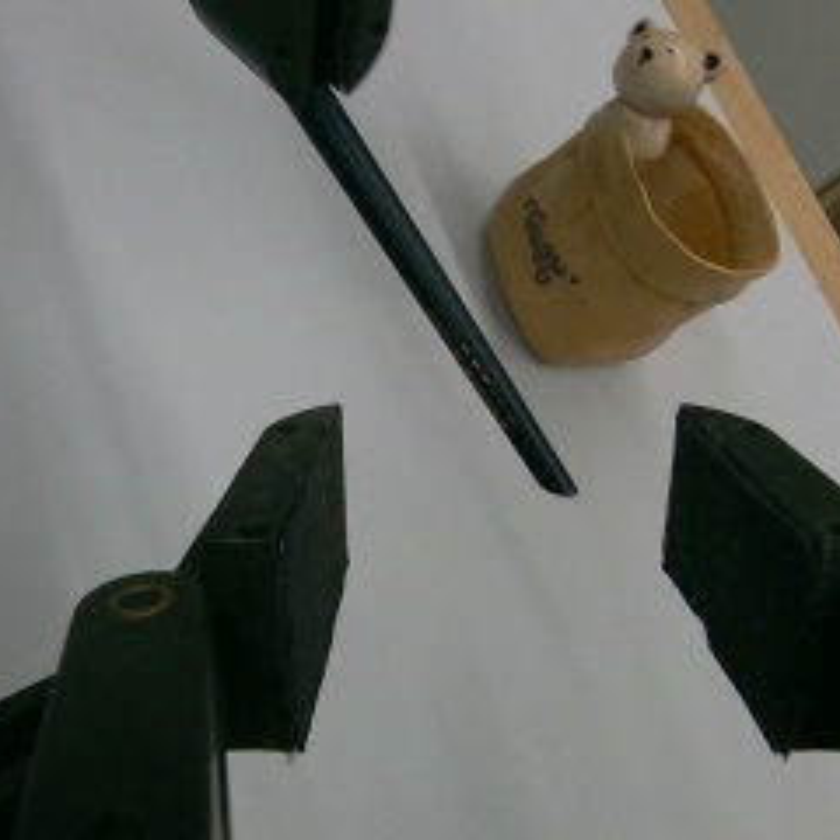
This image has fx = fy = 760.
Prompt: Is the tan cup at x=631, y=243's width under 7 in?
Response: Yes

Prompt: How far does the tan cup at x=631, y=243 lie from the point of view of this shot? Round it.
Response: I'd say 0.24 m.

